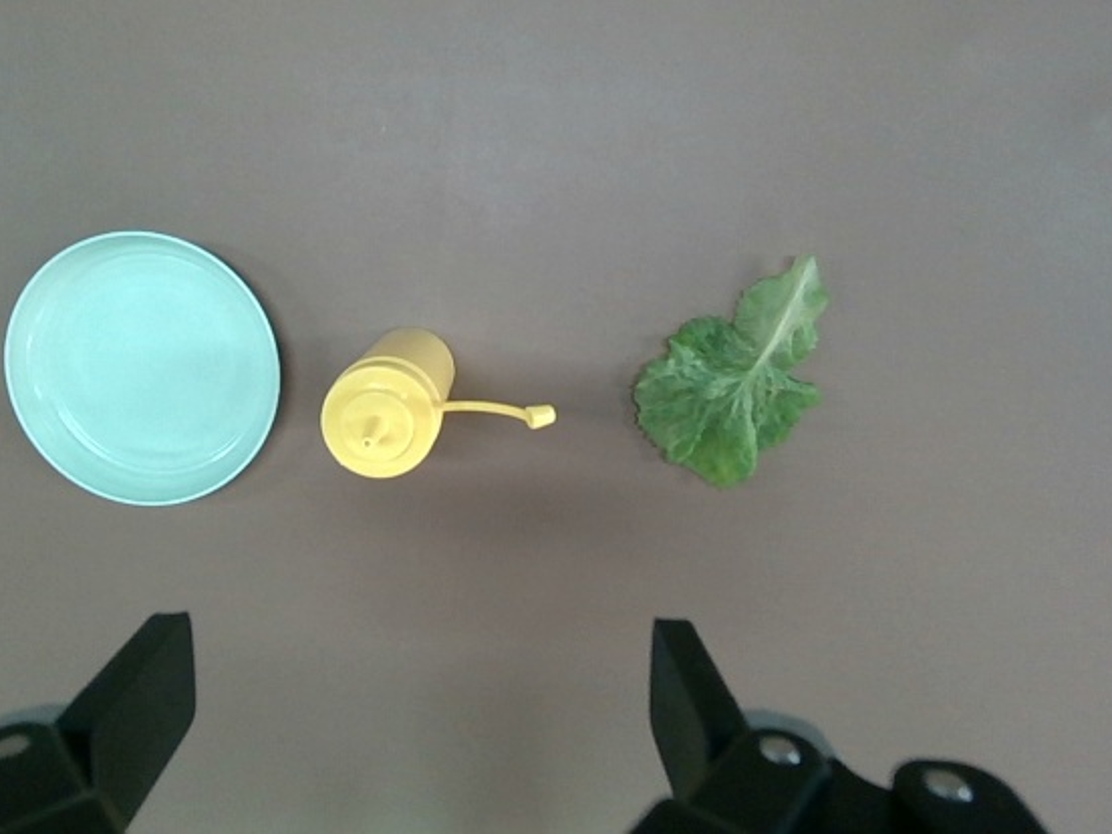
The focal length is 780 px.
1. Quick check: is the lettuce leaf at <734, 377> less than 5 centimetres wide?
Nope
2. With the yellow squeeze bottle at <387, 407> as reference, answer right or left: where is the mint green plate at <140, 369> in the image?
left
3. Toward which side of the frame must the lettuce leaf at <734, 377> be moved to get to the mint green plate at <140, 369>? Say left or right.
left
